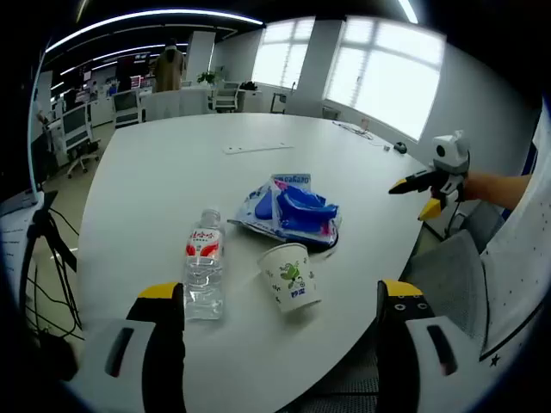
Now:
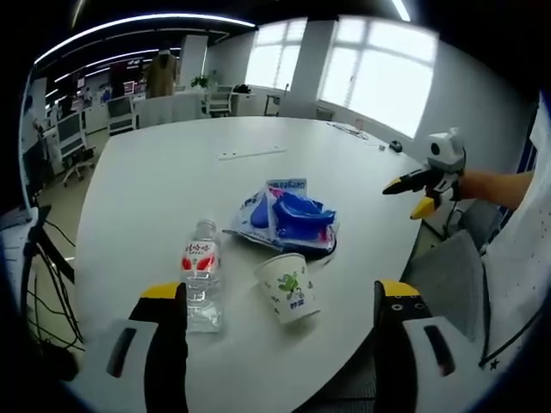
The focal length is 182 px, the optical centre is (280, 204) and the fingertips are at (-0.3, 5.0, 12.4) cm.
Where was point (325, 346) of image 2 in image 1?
[324, 336]
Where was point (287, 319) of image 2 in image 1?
[287, 308]
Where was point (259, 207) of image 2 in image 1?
[263, 200]
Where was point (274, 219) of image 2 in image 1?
[278, 210]
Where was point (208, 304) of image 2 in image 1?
[210, 290]
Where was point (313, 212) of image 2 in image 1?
[316, 206]
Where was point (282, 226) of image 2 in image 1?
[286, 218]
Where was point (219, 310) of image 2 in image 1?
[221, 297]
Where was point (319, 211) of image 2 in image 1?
[322, 205]
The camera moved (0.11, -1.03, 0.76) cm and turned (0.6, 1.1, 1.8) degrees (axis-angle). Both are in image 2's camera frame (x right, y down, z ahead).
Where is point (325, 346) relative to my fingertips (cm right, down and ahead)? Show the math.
In image 1: (324, 336)
Lens distortion: too large to triangulate
Depth ~ 18.5 cm
Right of the camera ~ 6.0 cm
Down from the camera ~ 19.2 cm
From the fingertips = (right, down, depth) - fingertips = (6.0, 19.2, 18.5) - (-0.3, 5.0, 12.4) = (6.3, 14.2, 6.1) cm
Between the fingers? no
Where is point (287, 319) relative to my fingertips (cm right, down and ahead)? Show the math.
In image 1: (287, 308)
Lens distortion: too large to triangulate
Depth ~ 17.9 cm
Right of the camera ~ 0.8 cm
Down from the camera ~ 13.2 cm
From the fingertips = (right, down, depth) - fingertips = (0.8, 13.2, 17.9) - (-0.3, 5.0, 12.4) = (1.1, 8.2, 5.5) cm
Between the fingers? no
